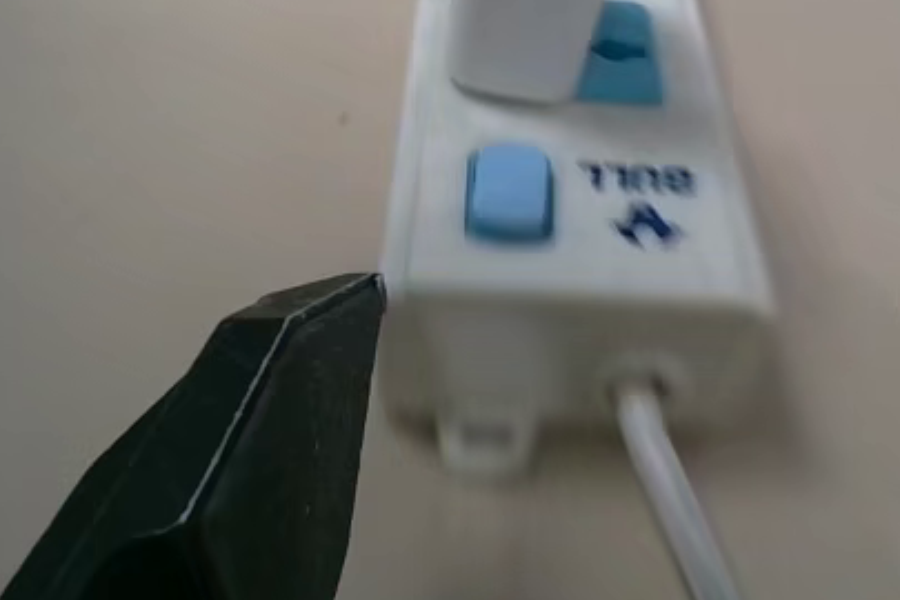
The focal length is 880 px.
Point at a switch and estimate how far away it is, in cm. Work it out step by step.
Position in the image: (510, 174)
Opposite edges: (467, 193), (552, 193)
Apparent size = 552 - 467 = 85 px
Physical size ≈ 1.2 cm
Distance = focal length × physical size / apparent size = 880 × 1.2 / 85 = 12.4 cm
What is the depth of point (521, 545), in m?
0.128
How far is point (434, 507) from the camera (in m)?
0.130
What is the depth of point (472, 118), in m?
0.142
